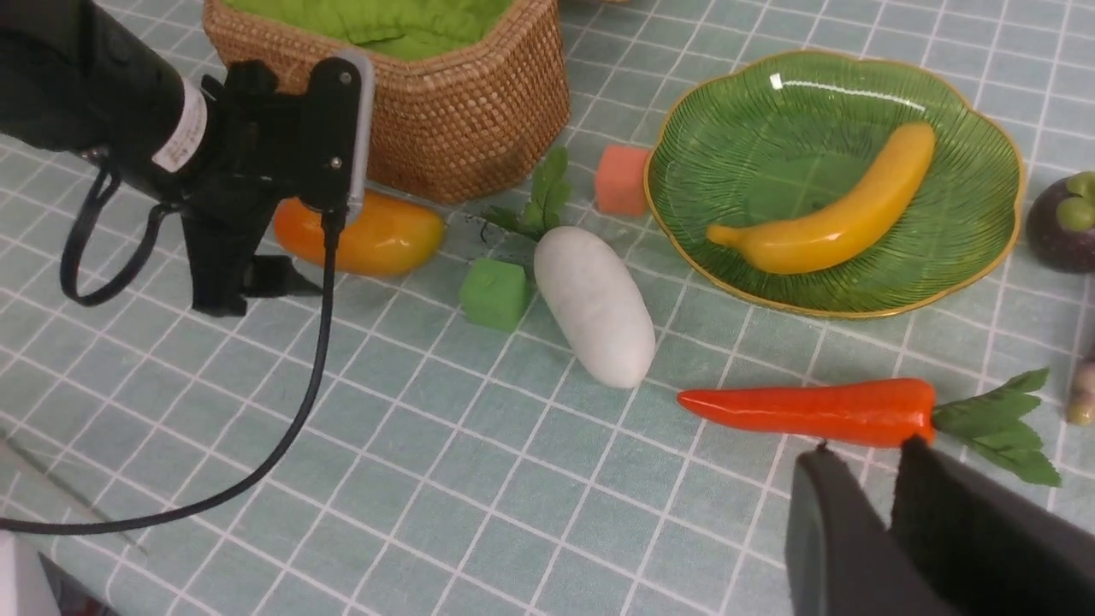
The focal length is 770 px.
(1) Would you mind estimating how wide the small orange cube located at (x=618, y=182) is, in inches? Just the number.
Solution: 1.4
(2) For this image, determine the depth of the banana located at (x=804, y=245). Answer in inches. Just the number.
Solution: 19.6
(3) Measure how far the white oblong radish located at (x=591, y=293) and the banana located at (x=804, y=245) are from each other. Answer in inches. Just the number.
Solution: 5.5
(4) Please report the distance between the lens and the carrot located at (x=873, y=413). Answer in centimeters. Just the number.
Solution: 44.1
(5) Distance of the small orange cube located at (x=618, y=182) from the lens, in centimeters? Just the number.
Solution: 56.3
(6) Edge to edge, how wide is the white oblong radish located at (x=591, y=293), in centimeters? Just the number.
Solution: 5.5
